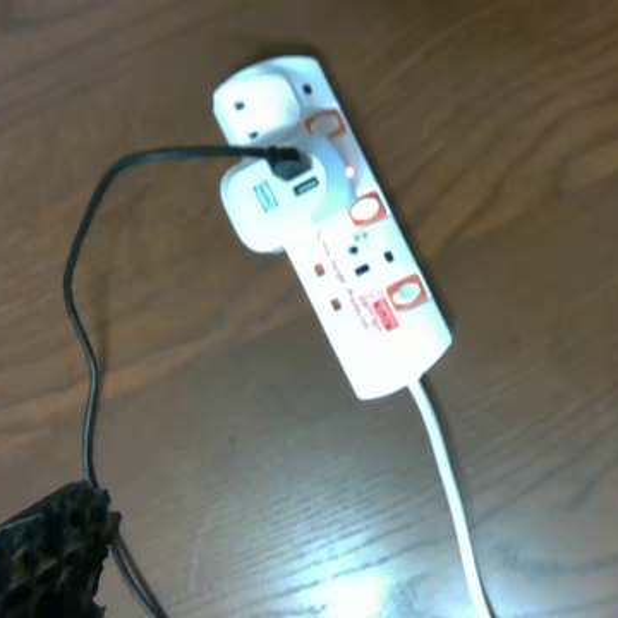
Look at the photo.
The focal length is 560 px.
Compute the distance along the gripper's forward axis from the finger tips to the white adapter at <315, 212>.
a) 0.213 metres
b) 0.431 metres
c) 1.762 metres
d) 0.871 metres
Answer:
a
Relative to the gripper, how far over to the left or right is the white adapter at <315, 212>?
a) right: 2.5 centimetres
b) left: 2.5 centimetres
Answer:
b
